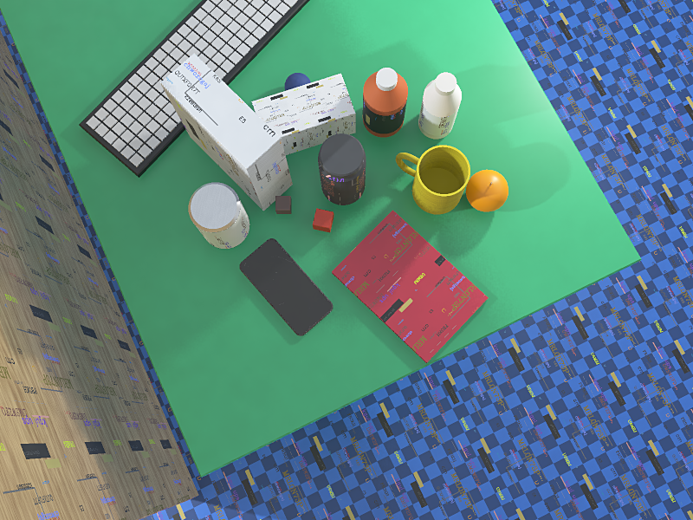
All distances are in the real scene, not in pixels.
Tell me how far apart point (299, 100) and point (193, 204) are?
22.7 centimetres

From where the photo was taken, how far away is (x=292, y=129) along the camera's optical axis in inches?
46.30

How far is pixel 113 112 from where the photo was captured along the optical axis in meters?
1.252

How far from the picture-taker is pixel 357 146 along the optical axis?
110.3cm

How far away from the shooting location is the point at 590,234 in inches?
47.93

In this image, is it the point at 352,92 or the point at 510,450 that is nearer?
the point at 352,92

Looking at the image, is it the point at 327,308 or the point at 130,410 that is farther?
the point at 130,410

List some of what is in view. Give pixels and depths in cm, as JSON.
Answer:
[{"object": "bottle", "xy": [385, 102], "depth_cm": 114.5}, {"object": "mug", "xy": [437, 177], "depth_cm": 123.6}]

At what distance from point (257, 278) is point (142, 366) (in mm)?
731

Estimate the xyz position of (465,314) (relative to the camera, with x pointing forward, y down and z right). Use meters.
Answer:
(1.183, 0.081, 0.178)

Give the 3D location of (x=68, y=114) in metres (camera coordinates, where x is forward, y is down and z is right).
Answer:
(1.270, -0.233, -0.445)

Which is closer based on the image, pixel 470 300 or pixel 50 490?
pixel 50 490

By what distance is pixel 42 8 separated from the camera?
51.62 inches

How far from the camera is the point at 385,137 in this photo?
1.255 m

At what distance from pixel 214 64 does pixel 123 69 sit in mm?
152

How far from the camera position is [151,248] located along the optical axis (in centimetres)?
122.1

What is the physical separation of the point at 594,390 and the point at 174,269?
1.057 meters

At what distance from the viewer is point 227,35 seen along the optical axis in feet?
4.193
